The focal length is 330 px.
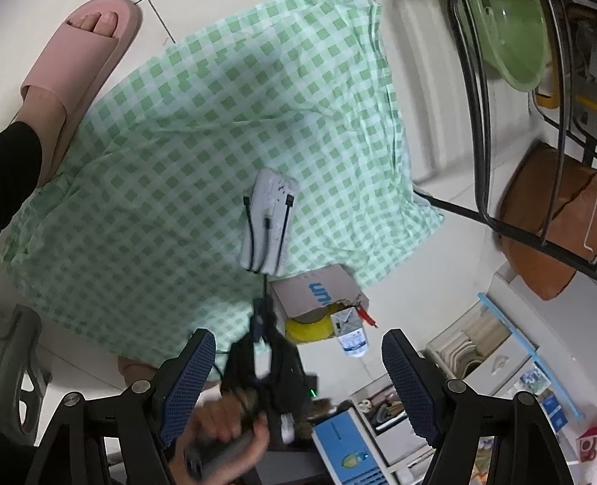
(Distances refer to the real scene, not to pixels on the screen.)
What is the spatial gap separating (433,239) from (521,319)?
2.416 ft

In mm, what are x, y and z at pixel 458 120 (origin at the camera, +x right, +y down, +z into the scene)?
(315, -250, 435)

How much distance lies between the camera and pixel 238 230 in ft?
1.282

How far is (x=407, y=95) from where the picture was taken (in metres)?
0.372

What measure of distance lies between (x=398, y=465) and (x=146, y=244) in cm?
108.3

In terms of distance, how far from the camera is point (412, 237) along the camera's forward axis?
52.7cm

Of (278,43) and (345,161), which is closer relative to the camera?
(278,43)

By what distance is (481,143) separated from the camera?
0.857 feet

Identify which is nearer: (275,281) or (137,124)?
(137,124)

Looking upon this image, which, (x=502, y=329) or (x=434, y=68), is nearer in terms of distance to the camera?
(x=434, y=68)

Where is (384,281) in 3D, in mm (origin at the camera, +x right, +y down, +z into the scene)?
(203, 90, 616)

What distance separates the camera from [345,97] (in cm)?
32.8

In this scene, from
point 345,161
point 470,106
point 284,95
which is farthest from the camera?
point 345,161

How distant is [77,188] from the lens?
25.3cm

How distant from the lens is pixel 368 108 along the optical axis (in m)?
0.343

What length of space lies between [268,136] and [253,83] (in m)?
0.074

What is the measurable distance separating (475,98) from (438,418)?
12.37 inches

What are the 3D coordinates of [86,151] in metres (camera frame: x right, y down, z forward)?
(-0.254, -0.115, 0.240)

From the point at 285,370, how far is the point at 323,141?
0.292 metres

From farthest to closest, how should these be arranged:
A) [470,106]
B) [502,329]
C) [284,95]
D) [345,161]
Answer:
[502,329] > [345,161] > [284,95] > [470,106]

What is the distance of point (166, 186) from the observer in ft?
1.019

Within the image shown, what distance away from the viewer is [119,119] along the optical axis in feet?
0.792

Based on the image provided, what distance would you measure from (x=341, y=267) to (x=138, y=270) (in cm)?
35.3
